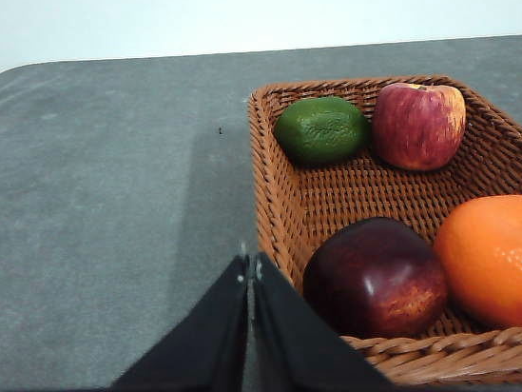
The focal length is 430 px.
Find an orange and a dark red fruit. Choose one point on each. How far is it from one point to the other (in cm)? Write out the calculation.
Orange: at (494, 260), depth ~ 20.7 cm
Dark red fruit: at (376, 279), depth ~ 19.7 cm
Difference across the image ~ 6.0 cm
Depth difference = 20.7 - 19.7 = 1.0 cm
Straight-line distance = sqrt(difference across the image**2 + depth difference**2) = sqrt(6.0**2 + 1.0**2) = 6.1 cm
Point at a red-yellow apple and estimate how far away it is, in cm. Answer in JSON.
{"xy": [420, 124], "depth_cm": 33.0}
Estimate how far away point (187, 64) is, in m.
0.69
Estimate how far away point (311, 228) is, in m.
0.31
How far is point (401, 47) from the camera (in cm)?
71.5
